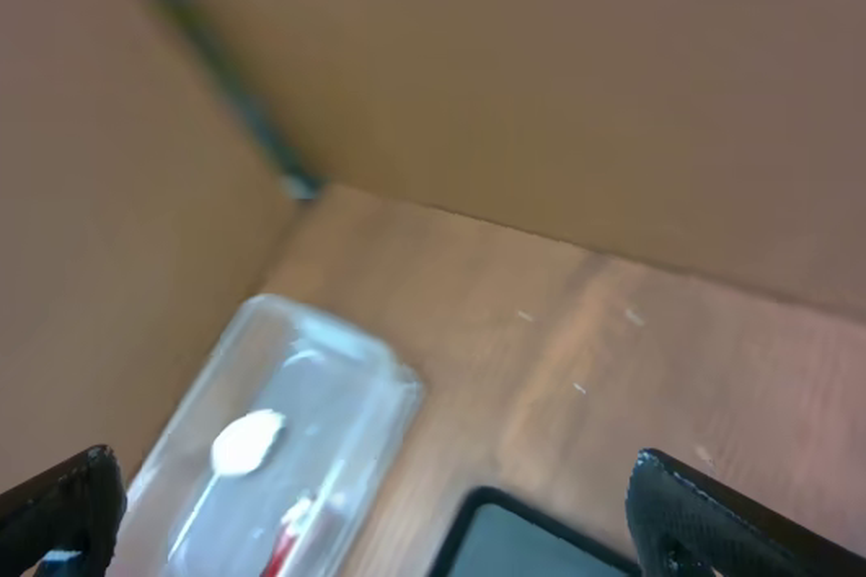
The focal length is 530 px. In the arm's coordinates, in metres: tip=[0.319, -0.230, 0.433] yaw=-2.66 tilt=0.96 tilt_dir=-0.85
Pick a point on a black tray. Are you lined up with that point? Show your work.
Black tray: pixel (527, 546)
Spot straight below the gripper: (533, 548)
Offset right in the image: about -0.005 m
Offset up in the image: about 0.001 m
Image right, in the arm's axes = (cos(yaw), sin(yaw)) = (cos(-2.66), sin(-2.66)) = (-0.886, -0.463)
Image up, in the arm's axes = (-sin(yaw), cos(yaw)) = (0.463, -0.886)
Move = offset right * image right + offset up * image up = -0.005 * (-0.886, -0.463) + 0.001 * (0.463, -0.886) = (0.005, 0.001) m
New position = tip + move = (0.319, -0.230) + (0.005, 0.001) = (0.324, -0.229) m
Distance to move = sqrt(0.005^2 + 0.001^2) = 0.005 m
Lined up (within 0.02 m)? 0.005 < 0.02, so yes
